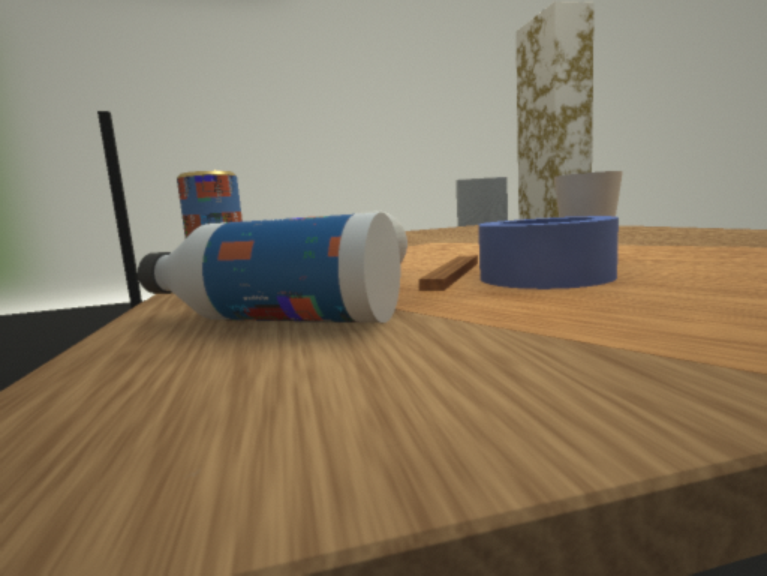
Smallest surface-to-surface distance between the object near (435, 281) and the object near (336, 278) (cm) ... 6.5 cm
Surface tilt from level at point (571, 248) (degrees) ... 90°
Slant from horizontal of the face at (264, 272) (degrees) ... 84°
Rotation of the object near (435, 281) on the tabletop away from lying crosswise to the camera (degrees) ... 69°
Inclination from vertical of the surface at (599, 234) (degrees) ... 0°
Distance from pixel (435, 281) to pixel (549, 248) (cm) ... 8.8 cm
